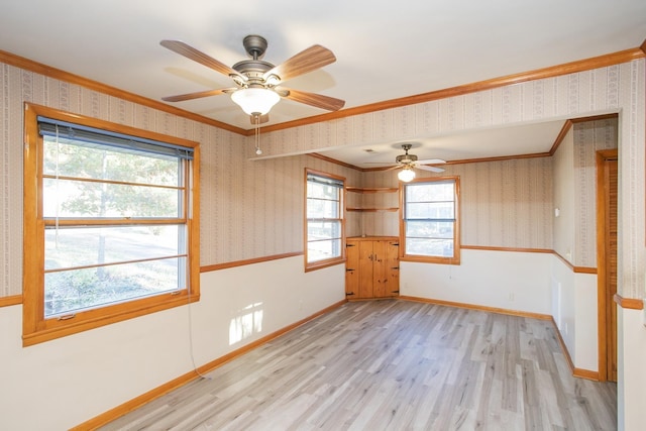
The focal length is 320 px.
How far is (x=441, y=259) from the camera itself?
5.74 meters

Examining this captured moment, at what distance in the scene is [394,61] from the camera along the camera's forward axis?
2.12 meters

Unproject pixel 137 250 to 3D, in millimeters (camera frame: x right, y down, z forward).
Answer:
(-1614, 308, 2828)

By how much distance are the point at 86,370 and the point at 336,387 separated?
6.64ft

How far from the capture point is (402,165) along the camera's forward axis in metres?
4.54

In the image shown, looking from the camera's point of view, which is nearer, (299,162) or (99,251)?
(99,251)

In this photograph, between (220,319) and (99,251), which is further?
(220,319)

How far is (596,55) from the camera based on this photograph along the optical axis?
2.04 metres

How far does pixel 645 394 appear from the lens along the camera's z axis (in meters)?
2.00

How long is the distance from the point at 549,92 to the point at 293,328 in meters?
3.83

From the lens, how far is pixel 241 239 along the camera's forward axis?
3.76m

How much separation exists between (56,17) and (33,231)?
1.37 metres

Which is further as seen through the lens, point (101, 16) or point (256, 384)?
point (256, 384)

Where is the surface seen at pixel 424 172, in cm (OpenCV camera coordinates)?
(184, -79, 588)

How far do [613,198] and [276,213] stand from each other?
359cm

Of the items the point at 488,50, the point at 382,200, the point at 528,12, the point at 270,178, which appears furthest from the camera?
the point at 382,200

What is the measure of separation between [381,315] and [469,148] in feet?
9.30

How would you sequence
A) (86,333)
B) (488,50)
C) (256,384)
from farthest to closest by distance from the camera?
1. (256,384)
2. (86,333)
3. (488,50)

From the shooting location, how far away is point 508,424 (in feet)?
8.05

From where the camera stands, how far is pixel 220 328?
3477 millimetres

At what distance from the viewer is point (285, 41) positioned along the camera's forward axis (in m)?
1.89

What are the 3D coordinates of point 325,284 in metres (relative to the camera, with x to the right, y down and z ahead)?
(0.04, 1.11, 5.25)

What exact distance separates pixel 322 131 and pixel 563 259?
3.23 metres
